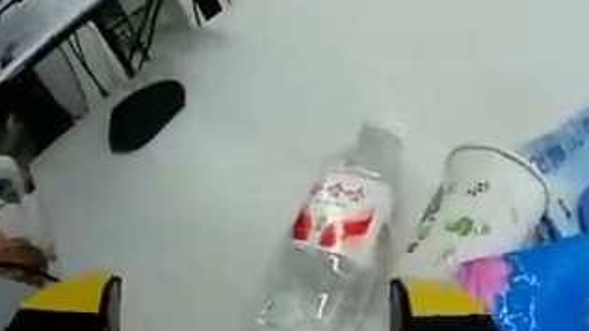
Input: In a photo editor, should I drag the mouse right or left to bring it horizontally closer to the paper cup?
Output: right
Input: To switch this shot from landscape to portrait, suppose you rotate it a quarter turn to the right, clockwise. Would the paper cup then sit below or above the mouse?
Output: below
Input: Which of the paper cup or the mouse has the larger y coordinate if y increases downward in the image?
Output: the paper cup
